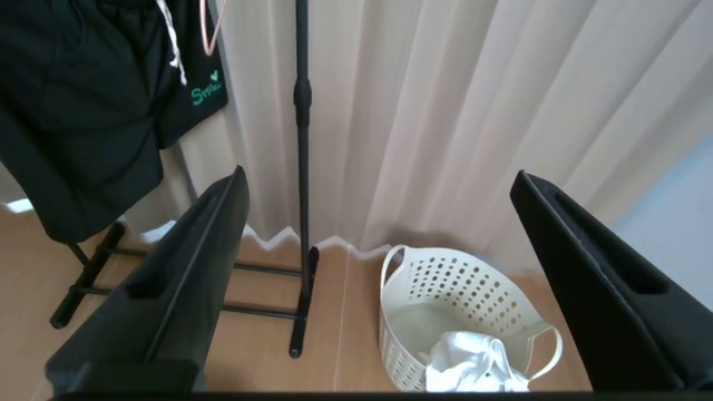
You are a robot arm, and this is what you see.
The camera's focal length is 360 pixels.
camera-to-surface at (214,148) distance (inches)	43.5
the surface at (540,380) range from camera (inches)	46.8
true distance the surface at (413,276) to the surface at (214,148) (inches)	29.2
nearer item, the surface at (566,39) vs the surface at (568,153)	surface at (566,39)
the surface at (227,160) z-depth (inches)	45.7
